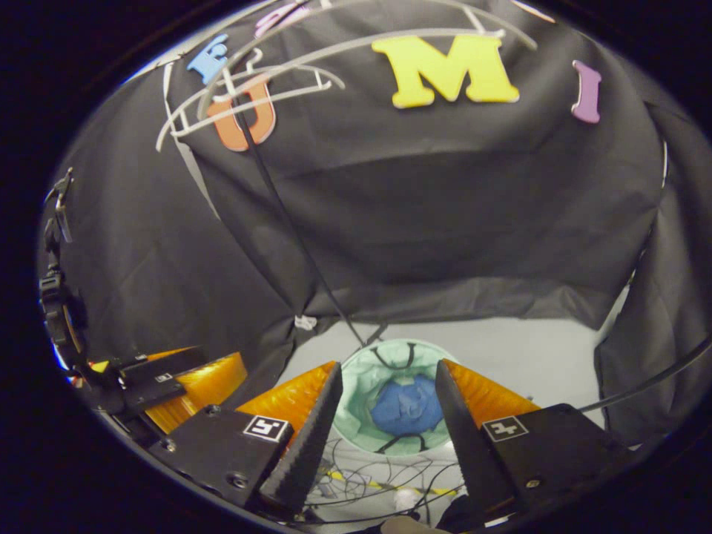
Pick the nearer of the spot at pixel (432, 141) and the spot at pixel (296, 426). spot at pixel (296, 426)
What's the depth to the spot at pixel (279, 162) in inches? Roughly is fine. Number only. 24
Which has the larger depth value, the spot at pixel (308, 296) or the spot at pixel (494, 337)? spot at pixel (308, 296)
